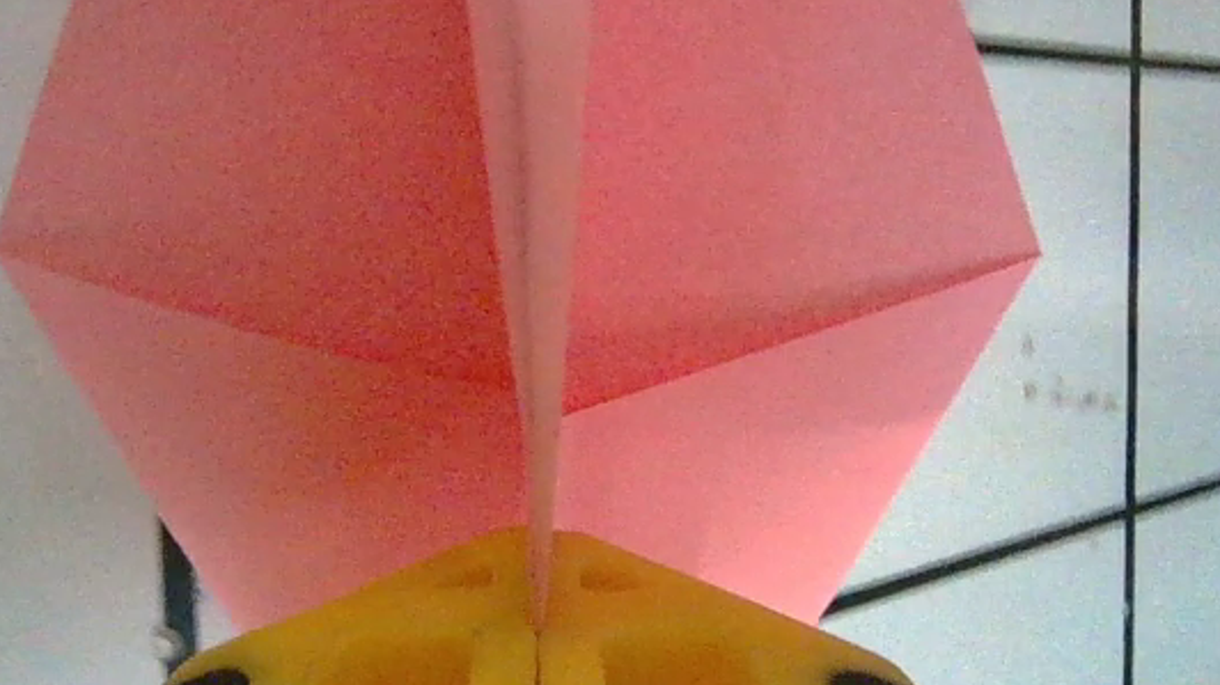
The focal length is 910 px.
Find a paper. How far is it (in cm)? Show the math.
Location: (370, 328)
Opposite edges: (24, 156), (1007, 156)
Apparent span = 1007 - 24 = 983 px
Physical span ≈ 9.3 cm
Distance = focal length · physical span / apparent span = 910 · 9.3 / 983 = 8.6 cm
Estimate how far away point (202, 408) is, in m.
0.09
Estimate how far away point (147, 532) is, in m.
0.11
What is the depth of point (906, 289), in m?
0.09
